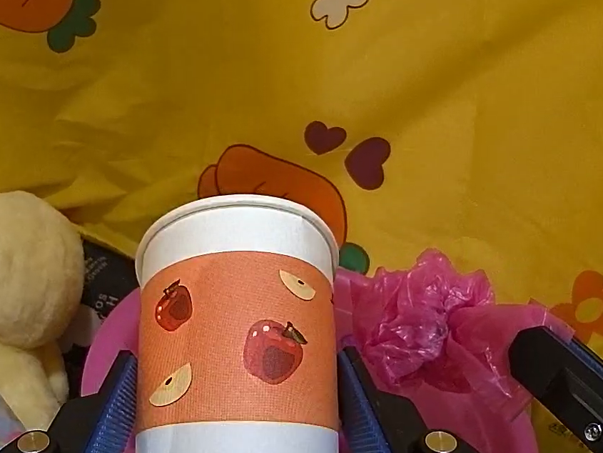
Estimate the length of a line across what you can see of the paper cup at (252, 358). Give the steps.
Real size ≈ 5.2 cm
Endpoints: (137, 361), (337, 357)
Apparent size = √((337 - 137)² + (361 - 357)²) = 200 px
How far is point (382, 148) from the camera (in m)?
0.365
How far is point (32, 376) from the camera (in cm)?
33.8
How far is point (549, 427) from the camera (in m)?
0.276
